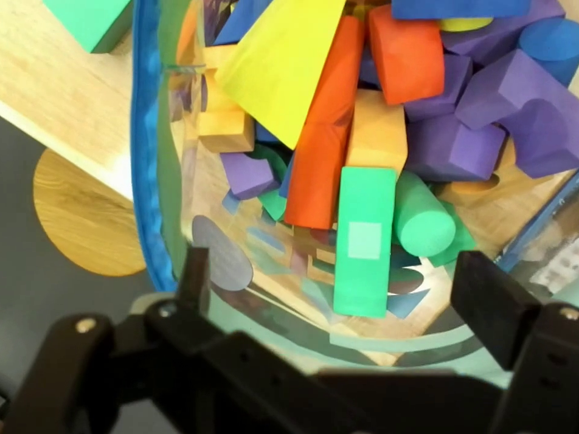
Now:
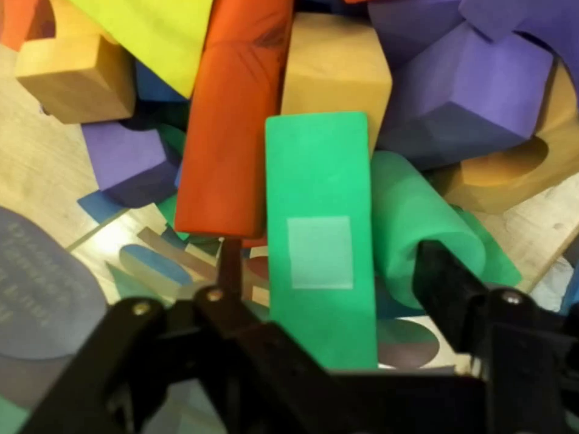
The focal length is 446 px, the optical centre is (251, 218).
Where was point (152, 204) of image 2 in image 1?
[255, 197]
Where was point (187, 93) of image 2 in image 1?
[291, 147]
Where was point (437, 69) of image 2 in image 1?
[438, 135]
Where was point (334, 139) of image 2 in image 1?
[376, 183]
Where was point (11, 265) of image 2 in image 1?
[212, 245]
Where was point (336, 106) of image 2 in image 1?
[378, 164]
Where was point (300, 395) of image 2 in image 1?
on the gripper
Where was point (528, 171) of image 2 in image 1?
[489, 188]
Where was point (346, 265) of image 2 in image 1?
[379, 249]
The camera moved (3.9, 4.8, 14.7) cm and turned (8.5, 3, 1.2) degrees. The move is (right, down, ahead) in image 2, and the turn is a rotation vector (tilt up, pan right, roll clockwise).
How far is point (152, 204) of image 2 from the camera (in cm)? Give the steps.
In image 1: (255, 197)
Lens distortion: small
With the camera's turn undone = (255, 197) rotated by (-8.5, -3, -1.2) degrees = (232, 264)
Disparity in x = 232 - 152 = 80 px
Pixels from centre = 232 - 251 = -19 px
Depth = (focal length × move right - pixels from centre × move ahead) / disparity = (446 × 3.9 - (-19) × 14.7) / 80 = (1739.4 - (-279.3)) / 80 = 2018.7 / 80 = 25.2 cm
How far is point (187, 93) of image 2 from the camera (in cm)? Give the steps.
In image 1: (291, 147)
Lens distortion: small
With the camera's turn undone = (291, 147) rotated by (-8.5, -3, -1.2) degrees = (266, 213)
Disparity in y = 213 - 93 = 120 px
Pixels from centre = 213 - 218 = -5 px
Depth = (focal length × move down - pixels from centre × move ahead) / disparity = (446 × 4.8 - (-5) × 14.7) / 120 = (2140.8 - (-73.5)) / 120 = 2214.3 / 120 = 18.5 cm
